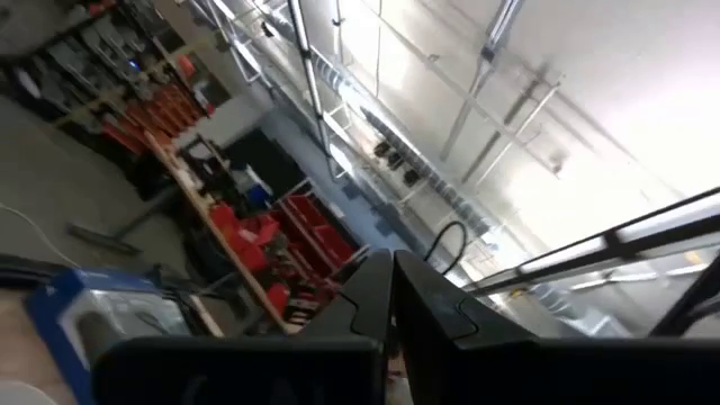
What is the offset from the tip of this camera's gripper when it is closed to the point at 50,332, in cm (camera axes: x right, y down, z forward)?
(-37.2, 12.8, 30.8)

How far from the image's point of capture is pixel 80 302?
433 mm

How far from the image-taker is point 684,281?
2.659m

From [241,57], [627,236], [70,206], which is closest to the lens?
[627,236]

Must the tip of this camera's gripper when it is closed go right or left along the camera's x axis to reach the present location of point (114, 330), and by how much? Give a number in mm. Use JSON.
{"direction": "left", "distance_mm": 312}

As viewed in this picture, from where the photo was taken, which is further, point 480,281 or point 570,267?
point 480,281

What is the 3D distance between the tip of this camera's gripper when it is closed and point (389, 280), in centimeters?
2.6

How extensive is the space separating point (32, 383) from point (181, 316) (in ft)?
1.259

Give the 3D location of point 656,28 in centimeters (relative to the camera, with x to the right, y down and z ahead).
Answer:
(135.6, -81.8, 166.2)

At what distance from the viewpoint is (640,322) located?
10.792 ft

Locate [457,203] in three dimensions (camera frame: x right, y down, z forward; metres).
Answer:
(1.067, -0.032, 4.109)

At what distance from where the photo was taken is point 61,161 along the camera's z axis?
9.907 ft

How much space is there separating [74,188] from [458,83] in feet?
10.539

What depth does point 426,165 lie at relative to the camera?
4.073 m

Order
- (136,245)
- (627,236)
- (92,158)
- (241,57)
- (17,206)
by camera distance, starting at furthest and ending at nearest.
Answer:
(241,57), (92,158), (136,245), (17,206), (627,236)

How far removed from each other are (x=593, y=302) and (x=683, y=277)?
110.3 cm

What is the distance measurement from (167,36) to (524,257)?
14.551ft

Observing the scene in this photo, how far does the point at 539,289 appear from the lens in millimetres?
3698

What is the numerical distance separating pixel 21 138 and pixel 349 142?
3.372 m

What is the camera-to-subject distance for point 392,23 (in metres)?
3.135

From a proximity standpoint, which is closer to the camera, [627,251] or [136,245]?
[627,251]

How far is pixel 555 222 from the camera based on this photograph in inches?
124.63

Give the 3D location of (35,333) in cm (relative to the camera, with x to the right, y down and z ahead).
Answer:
(-37.5, 14.6, 41.3)

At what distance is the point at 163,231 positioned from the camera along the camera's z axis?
375.2cm

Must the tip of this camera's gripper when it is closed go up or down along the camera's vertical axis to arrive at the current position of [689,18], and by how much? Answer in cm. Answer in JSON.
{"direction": "up", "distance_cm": 82.5}

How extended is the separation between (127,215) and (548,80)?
3.714 meters

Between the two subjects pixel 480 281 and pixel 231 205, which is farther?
pixel 480 281
